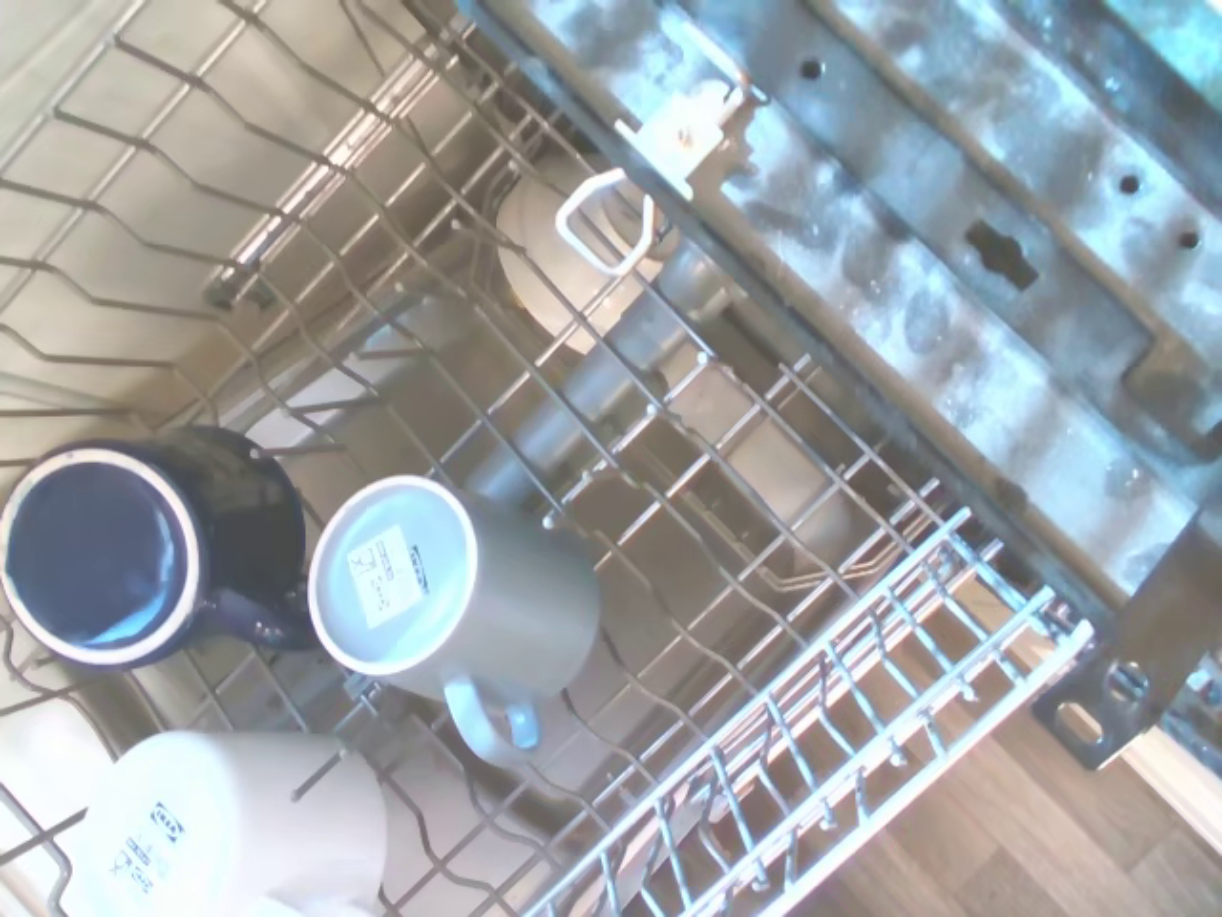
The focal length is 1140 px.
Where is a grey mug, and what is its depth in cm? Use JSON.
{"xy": [455, 598], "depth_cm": 41.6}
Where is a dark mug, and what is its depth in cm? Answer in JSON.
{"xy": [113, 554], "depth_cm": 45.6}
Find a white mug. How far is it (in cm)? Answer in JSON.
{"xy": [220, 837], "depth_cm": 44.3}
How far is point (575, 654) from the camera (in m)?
0.479
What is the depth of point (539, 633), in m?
0.453
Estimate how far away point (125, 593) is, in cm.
45.5
